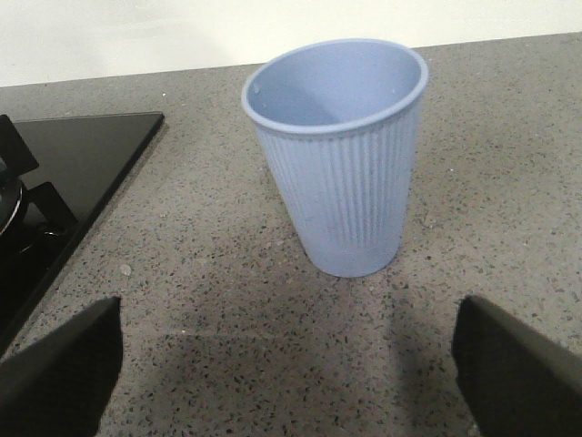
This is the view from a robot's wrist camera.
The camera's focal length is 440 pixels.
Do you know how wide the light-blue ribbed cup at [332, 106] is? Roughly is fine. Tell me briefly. The light-blue ribbed cup at [332, 106] measures 69 mm across.
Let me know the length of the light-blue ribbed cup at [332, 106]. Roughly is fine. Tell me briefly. From one end to the other, the light-blue ribbed cup at [332, 106] is roughly 112 mm.
